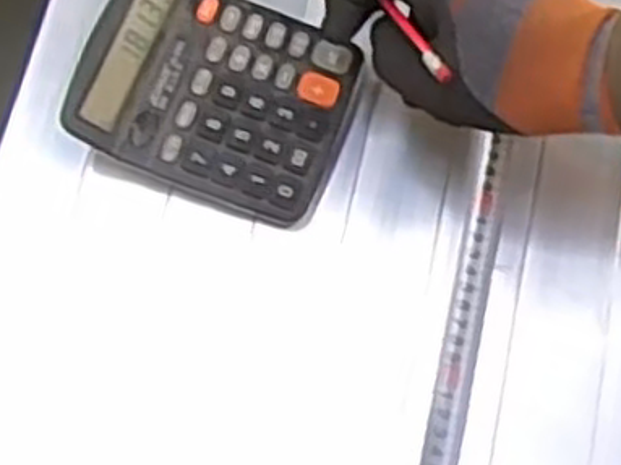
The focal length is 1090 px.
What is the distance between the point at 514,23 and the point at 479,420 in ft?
0.739

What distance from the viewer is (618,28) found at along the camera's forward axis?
1.633 ft

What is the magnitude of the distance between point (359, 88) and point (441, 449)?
0.206 metres

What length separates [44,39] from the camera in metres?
0.691

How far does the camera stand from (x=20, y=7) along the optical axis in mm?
1446

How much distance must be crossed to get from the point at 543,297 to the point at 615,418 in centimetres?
8.0

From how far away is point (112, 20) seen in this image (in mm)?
606

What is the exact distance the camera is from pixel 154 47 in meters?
0.611

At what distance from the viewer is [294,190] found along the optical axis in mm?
597

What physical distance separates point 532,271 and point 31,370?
305mm

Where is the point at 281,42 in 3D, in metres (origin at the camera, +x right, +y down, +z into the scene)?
(-0.016, -0.109, 0.621)

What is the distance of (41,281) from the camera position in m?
0.686

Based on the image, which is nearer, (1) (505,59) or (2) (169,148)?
(1) (505,59)

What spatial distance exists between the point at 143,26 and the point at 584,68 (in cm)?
25.1

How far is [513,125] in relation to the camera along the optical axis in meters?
0.513

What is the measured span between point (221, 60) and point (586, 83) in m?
0.213

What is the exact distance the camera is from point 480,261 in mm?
593

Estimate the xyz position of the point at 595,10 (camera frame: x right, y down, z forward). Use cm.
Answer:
(13.7, -10.7, 51.2)

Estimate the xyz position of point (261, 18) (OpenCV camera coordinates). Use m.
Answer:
(-0.028, -0.123, 0.623)
